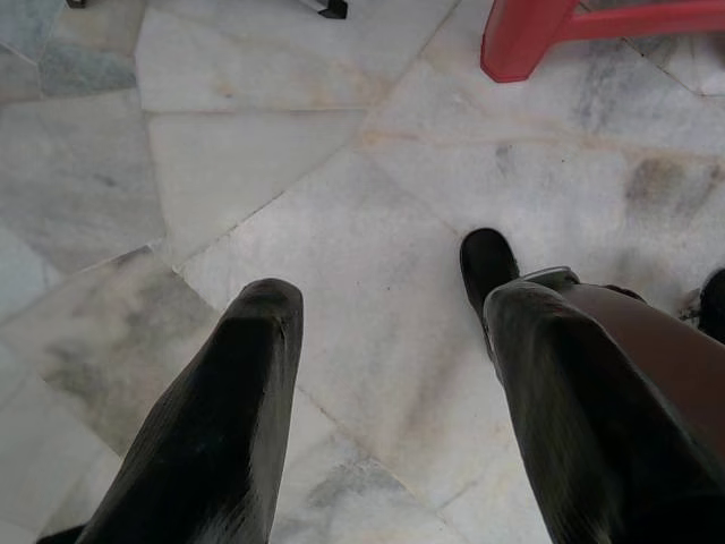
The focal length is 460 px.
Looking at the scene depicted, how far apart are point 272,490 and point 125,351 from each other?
76.5cm

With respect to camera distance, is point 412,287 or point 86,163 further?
point 86,163

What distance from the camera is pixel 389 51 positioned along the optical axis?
2.103ft

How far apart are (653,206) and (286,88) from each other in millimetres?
531

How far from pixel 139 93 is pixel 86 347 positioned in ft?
1.35

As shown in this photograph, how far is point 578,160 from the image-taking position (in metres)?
0.62

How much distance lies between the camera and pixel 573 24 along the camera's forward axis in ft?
1.60

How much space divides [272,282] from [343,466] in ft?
2.16

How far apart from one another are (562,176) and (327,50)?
1.214 feet

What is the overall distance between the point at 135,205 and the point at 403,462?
562 millimetres

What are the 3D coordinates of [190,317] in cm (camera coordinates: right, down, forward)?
(-27.3, 6.8, 71.2)

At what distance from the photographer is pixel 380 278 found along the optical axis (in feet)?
2.18

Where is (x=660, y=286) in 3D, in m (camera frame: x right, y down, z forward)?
(0.395, 0.017, 0.623)

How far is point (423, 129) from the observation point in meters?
0.64

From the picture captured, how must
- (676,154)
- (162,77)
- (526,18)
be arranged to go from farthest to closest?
(162,77)
(676,154)
(526,18)

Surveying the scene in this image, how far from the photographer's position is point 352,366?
2.221 feet

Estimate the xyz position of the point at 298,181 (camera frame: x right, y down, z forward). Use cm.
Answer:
(-10.1, -13.3, 67.1)

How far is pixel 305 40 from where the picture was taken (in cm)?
65.6

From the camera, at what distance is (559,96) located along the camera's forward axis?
620 millimetres

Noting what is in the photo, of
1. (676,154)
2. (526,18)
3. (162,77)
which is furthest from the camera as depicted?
(162,77)

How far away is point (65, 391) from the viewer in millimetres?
767

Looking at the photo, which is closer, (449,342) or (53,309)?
(449,342)

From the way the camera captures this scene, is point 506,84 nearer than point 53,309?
Yes
